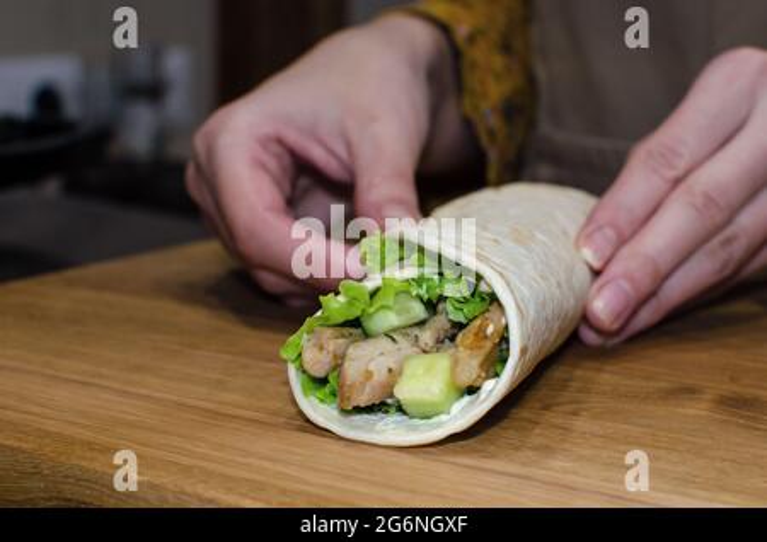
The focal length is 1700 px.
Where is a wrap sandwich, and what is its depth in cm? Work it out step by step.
Location: (445, 316)
Edge pixels: (309, 418), (592, 203)
Size in pixels = √((592 - 309)² + (418 - 203)²) = 355 px
True size ≈ 11.2 cm
Distance = focal length × true size / size in pixels = 1700 × 11.2 / 355 = 53.6 cm
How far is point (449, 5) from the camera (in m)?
0.772
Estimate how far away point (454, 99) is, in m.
0.772
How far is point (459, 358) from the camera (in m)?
0.521
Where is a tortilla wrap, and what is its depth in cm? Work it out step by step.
Location: (513, 278)
Edge pixels: (377, 442), (578, 193)
Size in pixels = √((578 - 377)² + (442 - 193)²) = 320 px
True size ≈ 10.6 cm
Distance = focal length × true size / size in pixels = 1700 × 10.6 / 320 = 56.3 cm
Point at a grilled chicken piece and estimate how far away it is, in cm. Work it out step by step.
Location: (478, 348)
Edge pixels: (462, 386), (496, 302)
Size in pixels = √((496 - 462)² + (386 - 302)²) = 91 px
True size ≈ 2.8 cm
Distance = focal length × true size / size in pixels = 1700 × 2.8 / 91 = 52.3 cm
